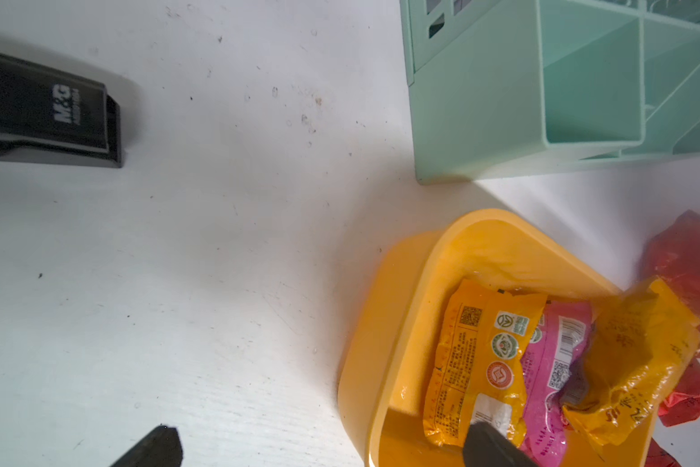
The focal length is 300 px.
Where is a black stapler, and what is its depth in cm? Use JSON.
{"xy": [5, 107], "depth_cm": 10.8}
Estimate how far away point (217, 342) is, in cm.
17.1
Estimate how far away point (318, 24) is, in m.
0.185
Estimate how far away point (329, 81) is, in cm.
18.9
